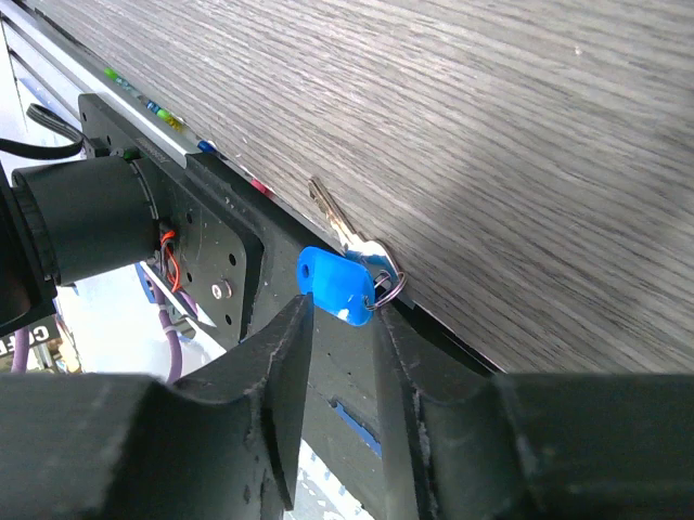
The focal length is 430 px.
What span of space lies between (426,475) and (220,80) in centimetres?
17.3

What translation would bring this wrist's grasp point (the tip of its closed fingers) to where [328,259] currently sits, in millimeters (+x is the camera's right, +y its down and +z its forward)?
(-4, -18, 1)

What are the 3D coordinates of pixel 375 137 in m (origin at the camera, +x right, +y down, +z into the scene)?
(0.008, -0.038, 0.131)

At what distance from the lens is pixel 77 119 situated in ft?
1.073

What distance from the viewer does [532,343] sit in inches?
4.52

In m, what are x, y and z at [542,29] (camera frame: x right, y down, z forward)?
(0.042, -0.050, 0.091)

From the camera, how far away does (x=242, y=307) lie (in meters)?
0.204

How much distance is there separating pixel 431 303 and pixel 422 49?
0.244 ft

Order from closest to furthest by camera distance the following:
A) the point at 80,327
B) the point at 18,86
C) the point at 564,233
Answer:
the point at 564,233 < the point at 18,86 < the point at 80,327

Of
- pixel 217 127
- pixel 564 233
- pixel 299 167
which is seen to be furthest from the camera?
pixel 217 127

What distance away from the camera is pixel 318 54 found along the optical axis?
0.451 feet

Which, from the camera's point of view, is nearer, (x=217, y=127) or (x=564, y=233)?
(x=564, y=233)

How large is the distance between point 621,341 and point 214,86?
0.177 metres

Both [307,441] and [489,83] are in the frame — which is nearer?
[489,83]

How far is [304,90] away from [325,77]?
0.012m

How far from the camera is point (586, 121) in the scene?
0.296 feet

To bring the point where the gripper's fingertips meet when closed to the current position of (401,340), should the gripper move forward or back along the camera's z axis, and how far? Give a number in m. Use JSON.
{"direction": "back", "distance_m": 0.047}

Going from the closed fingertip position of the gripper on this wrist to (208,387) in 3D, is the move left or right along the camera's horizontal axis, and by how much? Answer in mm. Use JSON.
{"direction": "left", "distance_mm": 21}

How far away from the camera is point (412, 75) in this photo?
0.379ft

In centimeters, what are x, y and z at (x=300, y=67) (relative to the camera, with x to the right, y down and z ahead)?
(-1.6, -6.6, 14.5)

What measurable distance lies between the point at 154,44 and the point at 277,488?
216 millimetres

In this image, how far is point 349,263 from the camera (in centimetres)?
14.6

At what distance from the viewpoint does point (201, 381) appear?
77mm

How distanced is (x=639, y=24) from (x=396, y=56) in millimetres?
58

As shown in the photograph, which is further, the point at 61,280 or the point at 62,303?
the point at 62,303

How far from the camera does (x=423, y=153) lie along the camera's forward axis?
121 millimetres

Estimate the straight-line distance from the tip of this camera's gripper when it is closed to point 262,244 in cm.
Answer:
6.0
